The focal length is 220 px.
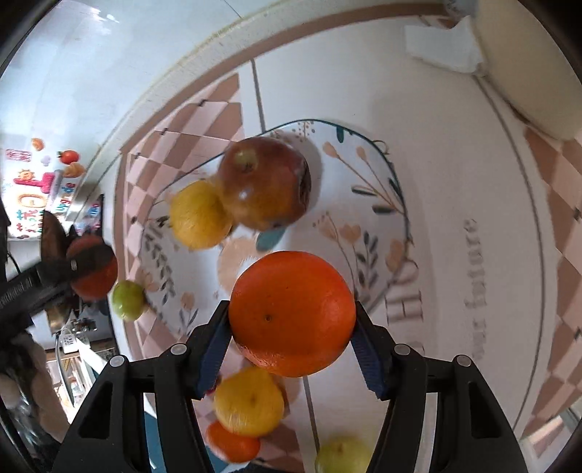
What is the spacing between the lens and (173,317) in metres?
0.21

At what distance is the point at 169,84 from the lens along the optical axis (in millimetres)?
238

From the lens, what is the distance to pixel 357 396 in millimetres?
155

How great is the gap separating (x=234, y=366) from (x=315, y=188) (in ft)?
0.62

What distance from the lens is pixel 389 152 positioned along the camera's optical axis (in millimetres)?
151

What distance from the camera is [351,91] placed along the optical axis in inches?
6.36

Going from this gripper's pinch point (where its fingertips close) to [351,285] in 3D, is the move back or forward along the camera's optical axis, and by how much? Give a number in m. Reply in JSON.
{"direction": "forward", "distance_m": 0.020}

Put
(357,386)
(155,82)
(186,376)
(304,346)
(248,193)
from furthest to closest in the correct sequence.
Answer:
(155,82), (357,386), (248,193), (304,346), (186,376)

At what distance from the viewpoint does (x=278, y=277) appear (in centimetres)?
9.4

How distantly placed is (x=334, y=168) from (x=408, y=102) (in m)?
0.10

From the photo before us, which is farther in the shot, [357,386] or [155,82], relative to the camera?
[155,82]

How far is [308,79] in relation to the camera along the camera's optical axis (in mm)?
178

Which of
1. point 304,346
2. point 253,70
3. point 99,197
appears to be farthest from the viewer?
point 99,197

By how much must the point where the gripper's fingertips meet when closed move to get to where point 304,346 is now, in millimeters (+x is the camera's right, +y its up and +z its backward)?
(5, -5, 43)

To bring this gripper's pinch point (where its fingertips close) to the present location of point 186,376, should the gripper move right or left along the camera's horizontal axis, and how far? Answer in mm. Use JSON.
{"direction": "left", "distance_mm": 36}

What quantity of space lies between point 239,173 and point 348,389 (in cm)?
18.6

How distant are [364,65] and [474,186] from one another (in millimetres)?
150

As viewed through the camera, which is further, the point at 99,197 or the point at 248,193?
the point at 99,197

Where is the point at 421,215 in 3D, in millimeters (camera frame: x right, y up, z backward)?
(96, 23, -142)

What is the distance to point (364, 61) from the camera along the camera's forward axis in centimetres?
15.5

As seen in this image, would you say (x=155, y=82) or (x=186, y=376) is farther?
(x=155, y=82)

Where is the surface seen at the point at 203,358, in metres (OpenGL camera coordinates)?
(-0.030, -0.039, -0.068)

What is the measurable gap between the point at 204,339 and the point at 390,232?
0.12m

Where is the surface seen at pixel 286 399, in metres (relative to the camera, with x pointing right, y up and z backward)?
(-0.003, -0.148, -0.182)

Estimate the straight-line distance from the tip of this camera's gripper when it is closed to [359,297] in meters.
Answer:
0.05

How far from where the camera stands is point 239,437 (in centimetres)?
16.7
